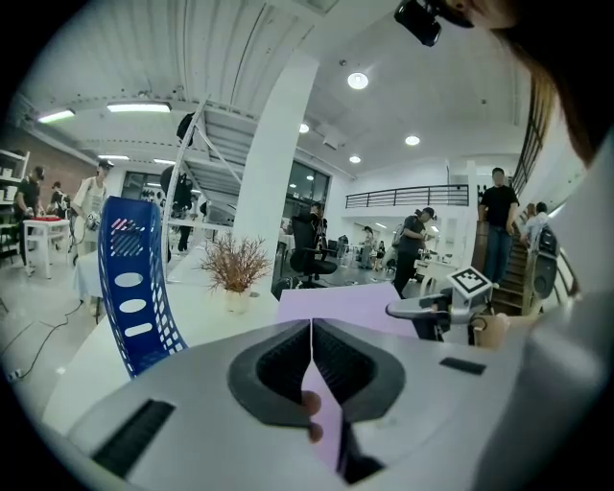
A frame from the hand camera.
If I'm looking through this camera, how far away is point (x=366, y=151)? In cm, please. Its depth is about 564.2cm.
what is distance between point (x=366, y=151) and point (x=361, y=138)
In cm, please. Roughly 77.0cm.
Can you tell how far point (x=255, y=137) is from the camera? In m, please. Estimated at 0.695m.
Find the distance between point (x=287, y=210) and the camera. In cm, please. Point (x=287, y=210) sits about 658.1cm away.
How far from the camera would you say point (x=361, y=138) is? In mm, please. 5014mm.
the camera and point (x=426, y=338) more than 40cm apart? No.
